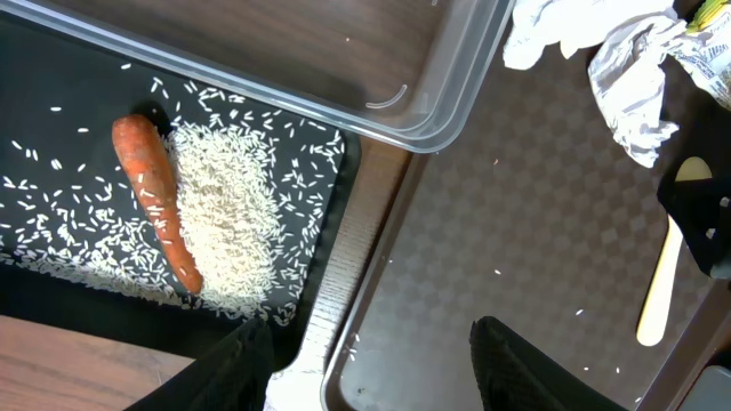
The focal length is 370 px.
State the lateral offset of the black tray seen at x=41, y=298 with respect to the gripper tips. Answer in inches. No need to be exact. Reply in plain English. The sideways correction needed to align the end effector with the black tray seen at x=41, y=298 is 9 inches to the left.
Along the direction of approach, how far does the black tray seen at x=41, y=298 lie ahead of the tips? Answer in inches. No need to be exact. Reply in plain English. The black tray seen at x=41, y=298 lies ahead of the gripper tips, along the gripper axis, by 5 inches.
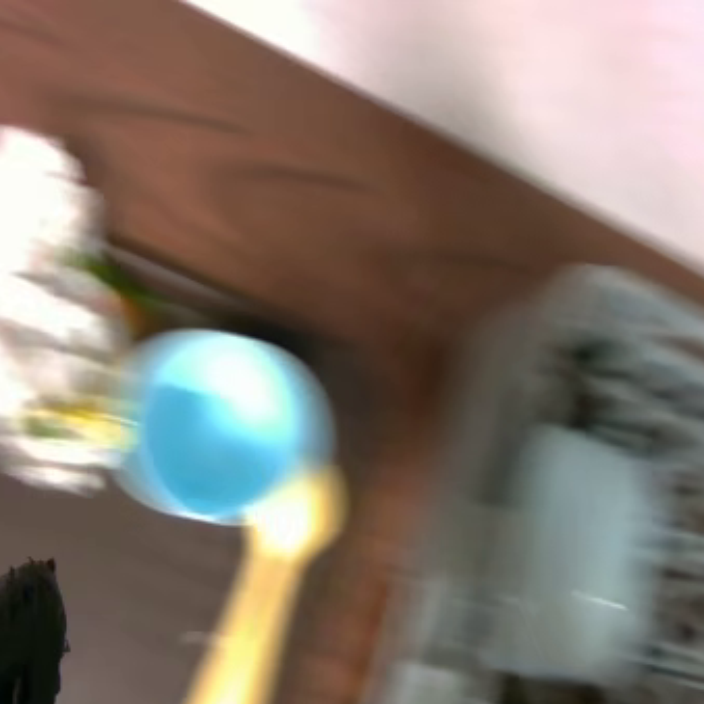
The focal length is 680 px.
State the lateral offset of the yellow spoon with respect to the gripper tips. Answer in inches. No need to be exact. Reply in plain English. The sideways correction needed to align the end effector with the yellow spoon is 2 inches to the left.
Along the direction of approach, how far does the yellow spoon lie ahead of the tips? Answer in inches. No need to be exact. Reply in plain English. The yellow spoon lies ahead of the gripper tips, along the gripper axis, by 8 inches.
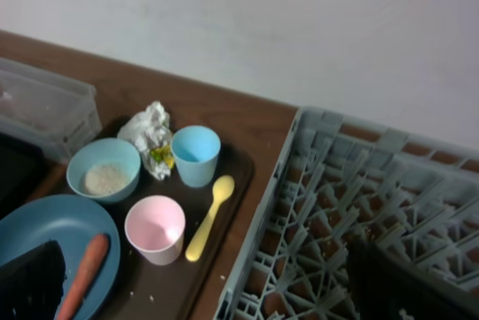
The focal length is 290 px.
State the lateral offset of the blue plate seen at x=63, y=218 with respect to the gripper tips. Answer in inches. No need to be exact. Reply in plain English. The sideways correction needed to align the end effector with the blue plate is 8 inches to the left.
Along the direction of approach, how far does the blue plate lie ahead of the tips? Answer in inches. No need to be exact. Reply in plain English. The blue plate lies ahead of the gripper tips, along the gripper axis, by 12 inches.
